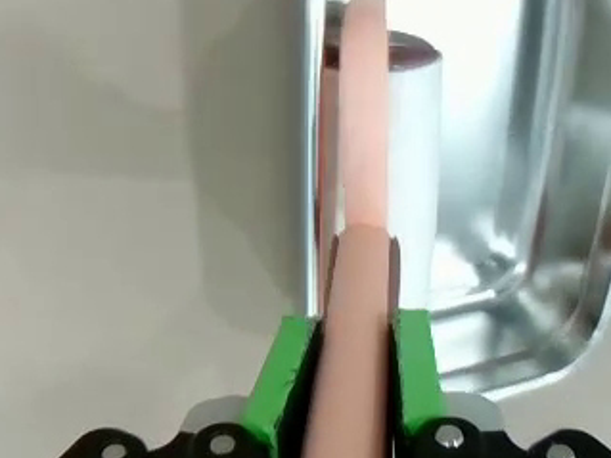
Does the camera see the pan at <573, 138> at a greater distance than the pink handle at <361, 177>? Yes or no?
yes
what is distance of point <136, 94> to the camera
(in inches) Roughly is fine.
9in
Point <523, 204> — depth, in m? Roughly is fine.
0.29m
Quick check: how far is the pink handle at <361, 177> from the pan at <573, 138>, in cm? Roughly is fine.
13cm
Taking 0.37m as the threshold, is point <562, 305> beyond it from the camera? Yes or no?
no
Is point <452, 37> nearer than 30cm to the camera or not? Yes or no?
yes
